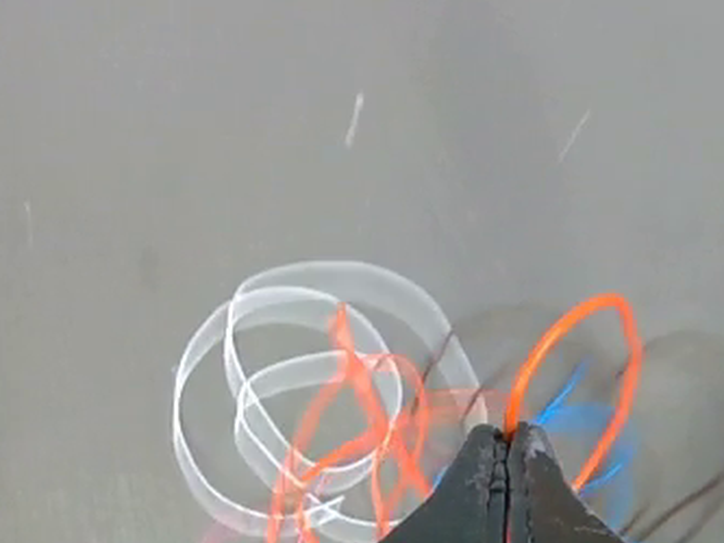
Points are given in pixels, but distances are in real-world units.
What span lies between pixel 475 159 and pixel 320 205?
0.080 meters

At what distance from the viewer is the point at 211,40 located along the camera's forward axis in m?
0.450

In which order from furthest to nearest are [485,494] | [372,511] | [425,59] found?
[425,59], [372,511], [485,494]

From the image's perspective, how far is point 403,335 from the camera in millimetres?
423

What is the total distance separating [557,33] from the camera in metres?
0.436

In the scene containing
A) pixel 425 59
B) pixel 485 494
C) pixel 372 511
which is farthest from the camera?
pixel 425 59

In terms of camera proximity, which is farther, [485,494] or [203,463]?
[203,463]

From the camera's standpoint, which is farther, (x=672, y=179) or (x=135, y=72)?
(x=135, y=72)

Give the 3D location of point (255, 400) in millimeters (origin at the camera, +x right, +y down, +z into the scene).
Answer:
(-51, 64, 425)

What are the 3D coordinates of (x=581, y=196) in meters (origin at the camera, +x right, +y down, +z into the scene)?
(0.112, -0.038, 0.424)

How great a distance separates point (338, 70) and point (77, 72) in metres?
0.128

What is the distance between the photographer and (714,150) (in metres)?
0.421

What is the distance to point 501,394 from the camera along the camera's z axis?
414 mm

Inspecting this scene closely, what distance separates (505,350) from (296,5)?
0.203m

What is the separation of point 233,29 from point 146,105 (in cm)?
5.7

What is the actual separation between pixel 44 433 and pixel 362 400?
0.152 meters

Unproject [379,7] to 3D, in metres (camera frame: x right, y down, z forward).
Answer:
(0.011, -0.133, 0.445)

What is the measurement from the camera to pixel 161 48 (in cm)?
45.2

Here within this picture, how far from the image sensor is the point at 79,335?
0.437 metres

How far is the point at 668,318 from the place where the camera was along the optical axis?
412 millimetres

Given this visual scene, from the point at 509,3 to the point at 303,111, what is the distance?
4.70 inches

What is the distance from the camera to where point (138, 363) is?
0.432 metres
